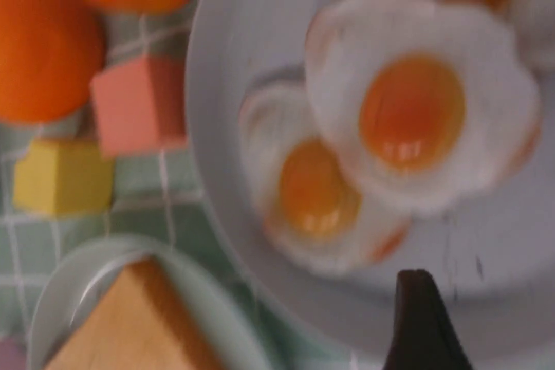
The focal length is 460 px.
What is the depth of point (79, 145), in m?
0.247
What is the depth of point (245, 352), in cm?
23.1
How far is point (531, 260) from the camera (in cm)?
16.7
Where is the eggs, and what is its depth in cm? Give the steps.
Location: (413, 108)
Opposite edges: (311, 108), (540, 108)
Apparent size = 540 - 311 = 229 px
Real size ≈ 8.4 cm
Distance = focal length * real size / apparent size = 460 * 8.4 / 229 = 16.9 cm
